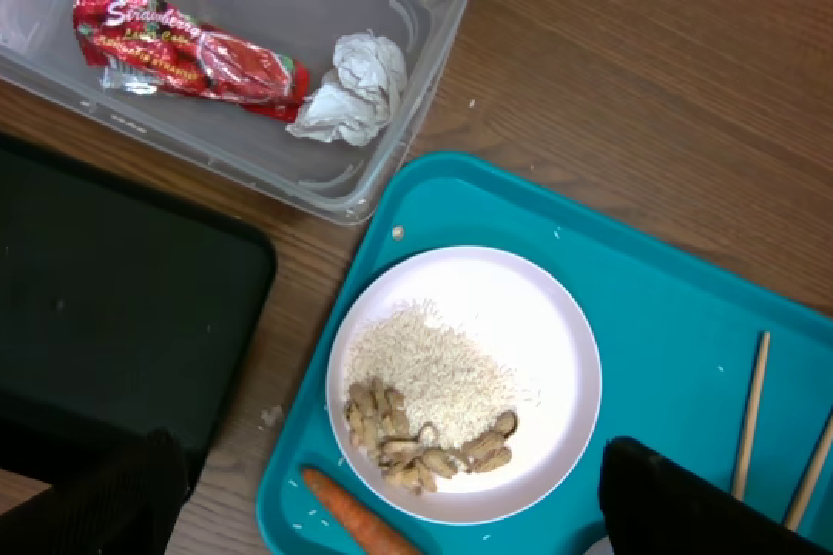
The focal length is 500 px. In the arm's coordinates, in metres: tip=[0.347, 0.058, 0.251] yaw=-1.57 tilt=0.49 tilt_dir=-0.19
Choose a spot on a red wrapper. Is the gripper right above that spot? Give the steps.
Red wrapper: pixel (162, 53)
Going straight down, the gripper lands at: (355, 338)
Offset right in the image ~ -0.122 m
Offset up in the image ~ 0.177 m
Image right, in the arm's axes = (cos(yaw), sin(yaw)) = (cos(-1.57), sin(-1.57)) = (0.001, -1.000)
Image up, in the arm's axes = (-sin(yaw), cos(yaw)) = (1.000, 0.001)
Move = offset right * image right + offset up * image up = -0.122 * (0.001, -1.000) + 0.177 * (1.000, 0.001) = (0.177, 0.122) m
New position = tip + move = (0.347, 0.058) + (0.177, 0.122) = (0.524, 0.180) m
Distance to move = sqrt(0.177**2 + 0.122**2) = 0.215 m
Lined up (within 0.02 m)? 0.215 >= 0.02, so no
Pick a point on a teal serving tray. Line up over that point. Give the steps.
Teal serving tray: pixel (679, 316)
Going straight down, the gripper lands at: (355, 338)
Offset right in the image ~ 0.238 m
Offset up in the image ~ 0.017 m
Image right, in the arm's axes = (cos(yaw), sin(yaw)) = (cos(-1.57), sin(-1.57)) = (0.001, -1.000)
Image up, in the arm's axes = (-sin(yaw), cos(yaw)) = (1.000, 0.001)
Move = offset right * image right + offset up * image up = 0.238 * (0.001, -1.000) + 0.017 * (1.000, 0.001) = (0.017, -0.238) m
New position = tip + move = (0.347, 0.058) + (0.017, -0.238) = (0.364, -0.180) m
Distance to move = sqrt(0.017**2 + (-0.238)**2) = 0.239 m
Lined up before the move (within 0.02 m)? 0.239 >= 0.02, so no
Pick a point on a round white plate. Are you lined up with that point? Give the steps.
Round white plate: pixel (497, 298)
Going straight down, the gripper lands at: (355, 338)
Offset right in the image ~ 0.098 m
Offset up in the image ~ 0.029 m
Image right, in the arm's axes = (cos(yaw), sin(yaw)) = (cos(-1.57), sin(-1.57)) = (0.001, -1.000)
Image up, in the arm's axes = (-sin(yaw), cos(yaw)) = (1.000, 0.001)
Move = offset right * image right + offset up * image up = 0.098 * (0.001, -1.000) + 0.029 * (1.000, 0.001) = (0.029, -0.098) m
New position = tip + move = (0.347, 0.058) + (0.029, -0.098) = (0.376, -0.040) m
Distance to move = sqrt(0.029**2 + (-0.098)**2) = 0.102 m
Lined up (within 0.02 m)? 0.102 >= 0.02, so no
